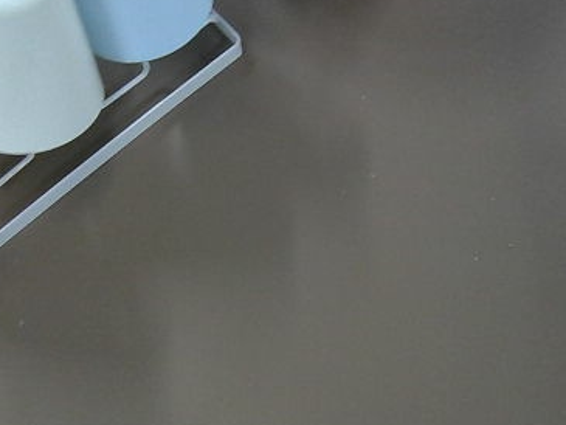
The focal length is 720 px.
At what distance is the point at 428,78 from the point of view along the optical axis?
0.454 metres

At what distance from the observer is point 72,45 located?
32.9 centimetres

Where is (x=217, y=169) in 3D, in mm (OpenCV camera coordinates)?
(-39, -26, 439)

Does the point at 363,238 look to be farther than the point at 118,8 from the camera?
Yes

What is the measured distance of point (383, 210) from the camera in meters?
0.427

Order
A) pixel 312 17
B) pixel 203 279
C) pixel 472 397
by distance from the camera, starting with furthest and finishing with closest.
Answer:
pixel 312 17
pixel 203 279
pixel 472 397

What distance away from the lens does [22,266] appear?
423 millimetres

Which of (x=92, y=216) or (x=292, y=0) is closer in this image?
(x=92, y=216)

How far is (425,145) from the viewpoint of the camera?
1.444 feet

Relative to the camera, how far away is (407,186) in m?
0.432

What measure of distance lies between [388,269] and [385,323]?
0.032m

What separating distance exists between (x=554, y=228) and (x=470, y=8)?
154mm

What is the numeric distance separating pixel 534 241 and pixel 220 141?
19.6 centimetres

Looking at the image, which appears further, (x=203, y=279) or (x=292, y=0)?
(x=292, y=0)

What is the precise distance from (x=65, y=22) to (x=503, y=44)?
27.4 centimetres

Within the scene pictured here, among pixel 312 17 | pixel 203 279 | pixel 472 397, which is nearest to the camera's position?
pixel 472 397

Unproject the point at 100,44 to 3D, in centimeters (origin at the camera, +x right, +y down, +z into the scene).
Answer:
(-9.1, -8.3, 36.4)

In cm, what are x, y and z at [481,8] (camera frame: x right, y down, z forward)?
(12.8, -13.2, 47.0)

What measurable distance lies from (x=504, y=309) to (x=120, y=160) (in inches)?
9.60

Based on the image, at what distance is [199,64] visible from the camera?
459 mm

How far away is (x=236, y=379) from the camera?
398 mm

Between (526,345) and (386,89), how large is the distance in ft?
0.577

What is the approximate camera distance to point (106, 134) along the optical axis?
44.7cm
